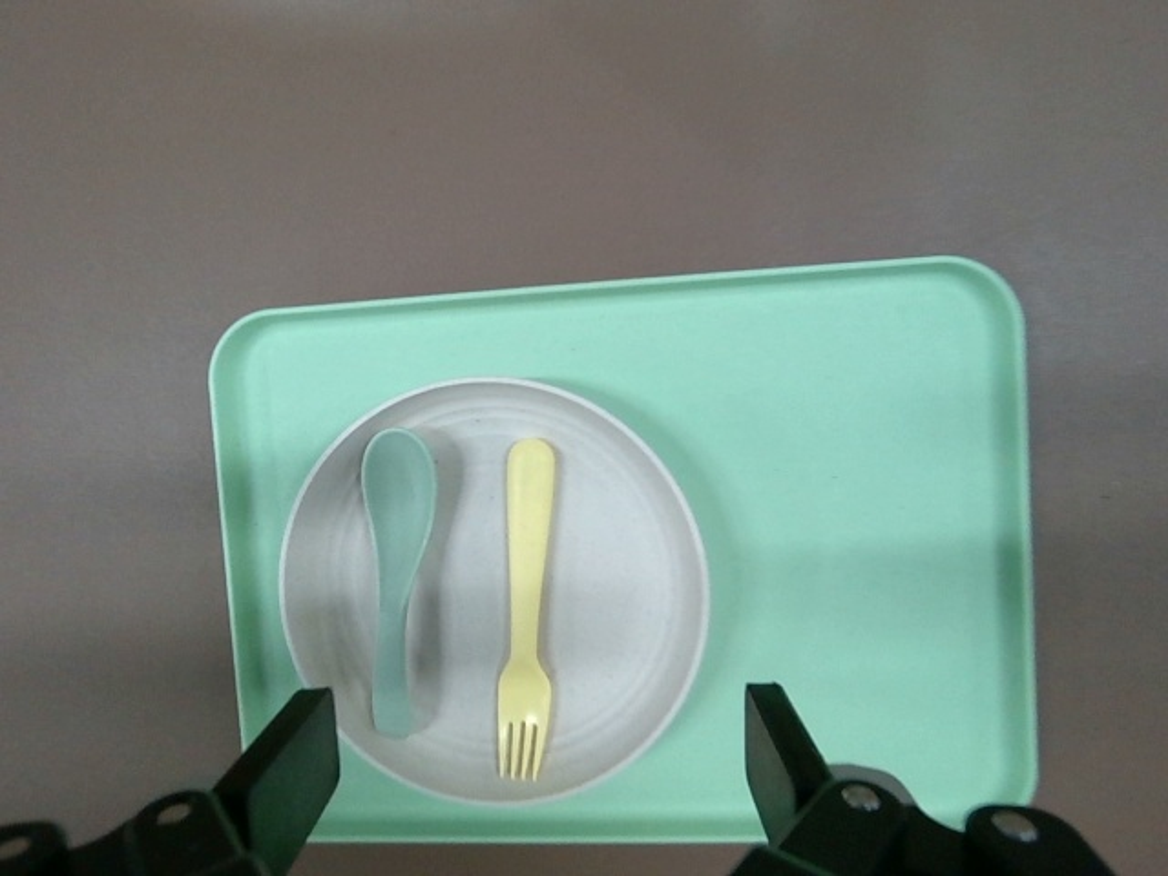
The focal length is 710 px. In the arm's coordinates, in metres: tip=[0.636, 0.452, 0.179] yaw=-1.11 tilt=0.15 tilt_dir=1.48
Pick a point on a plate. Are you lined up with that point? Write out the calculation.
Plate: at (603, 550)
Where the gripper would land: (607, 552)
Gap right in the image ≈ -0.003 m
Gap up in the image ≈ 0.001 m
Image right, in the arm's axes = (cos(yaw), sin(yaw)) = (cos(-1.11), sin(-1.11)) = (0.445, -0.896)
Image up, in the arm's axes = (-sin(yaw), cos(yaw)) = (0.896, 0.445)
Move = gap right · image right + gap up · image up = -0.003 · (0.445, -0.896) + 0.001 · (0.896, 0.445) = (0.000, 0.003) m
Target = tip + move = (0.636, 0.452) + (0.000, 0.003) = (0.636, 0.455) m
Distance to move = √(0.000² + 0.003²) = 0.003 m
Lined up (within 0.02 m)? 0.003 < 0.02, so yes
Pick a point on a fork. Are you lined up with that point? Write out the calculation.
Fork: at (526, 604)
Where the gripper would land: (607, 552)
Gap right in the image ≈ -0.039 m
Gap up in the image ≈ -0.024 m
Image right, in the arm's axes = (cos(yaw), sin(yaw)) = (cos(-1.11), sin(-1.11)) = (0.445, -0.896)
Image up, in the arm's axes = (-sin(yaw), cos(yaw)) = (0.896, 0.445)
Move = gap right · image right + gap up · image up = -0.039 · (0.445, -0.896) + (-0.024) · (0.896, 0.445) = (-0.039, 0.024) m
Target = tip + move = (0.636, 0.452) + (-0.039, 0.024) = (0.597, 0.476) m
Distance to move = √((-0.039)² + 0.024²) = 0.046 m
Lined up (within 0.02 m)? 0.046 ≥ 0.02, so no
